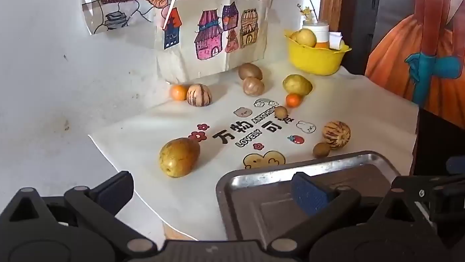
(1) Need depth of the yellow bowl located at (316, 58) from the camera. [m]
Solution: 0.648 m
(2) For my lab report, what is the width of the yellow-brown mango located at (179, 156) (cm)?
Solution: 5.6 cm
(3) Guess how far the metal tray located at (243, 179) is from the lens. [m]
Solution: 0.327 m
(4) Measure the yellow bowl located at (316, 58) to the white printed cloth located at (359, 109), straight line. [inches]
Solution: 7.8 in
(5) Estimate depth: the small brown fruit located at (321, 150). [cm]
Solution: 38.5 cm
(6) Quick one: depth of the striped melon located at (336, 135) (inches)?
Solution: 15.4 in
